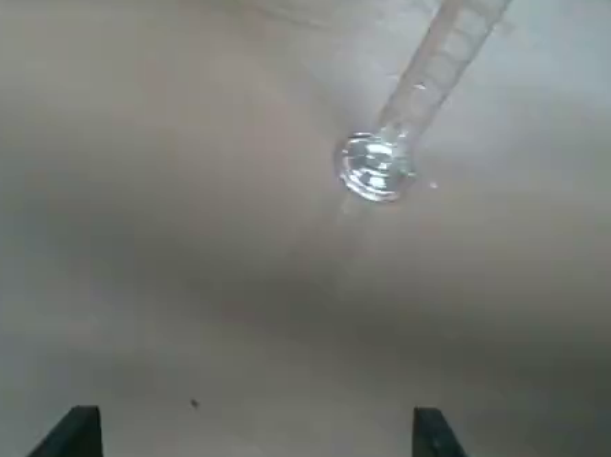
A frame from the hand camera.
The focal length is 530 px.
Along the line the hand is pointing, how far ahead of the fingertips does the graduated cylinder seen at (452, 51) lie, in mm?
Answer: ~167 millimetres
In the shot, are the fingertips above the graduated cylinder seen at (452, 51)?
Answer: No
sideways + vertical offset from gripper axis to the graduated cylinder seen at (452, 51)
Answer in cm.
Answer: Right 9.8 centimetres; up 14.0 centimetres
